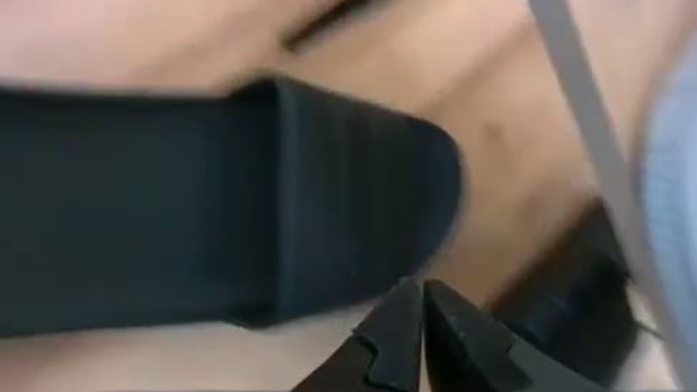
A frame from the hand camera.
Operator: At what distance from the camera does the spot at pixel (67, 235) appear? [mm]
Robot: 201 millimeters
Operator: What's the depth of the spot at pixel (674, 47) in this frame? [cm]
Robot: 16.8 centimeters
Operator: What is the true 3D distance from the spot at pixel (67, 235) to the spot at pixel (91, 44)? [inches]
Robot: 3.4 inches
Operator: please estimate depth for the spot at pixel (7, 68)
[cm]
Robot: 20.2 centimeters
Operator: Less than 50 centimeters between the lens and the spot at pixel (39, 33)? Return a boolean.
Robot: true
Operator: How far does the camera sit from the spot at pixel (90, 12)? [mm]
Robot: 221 millimeters
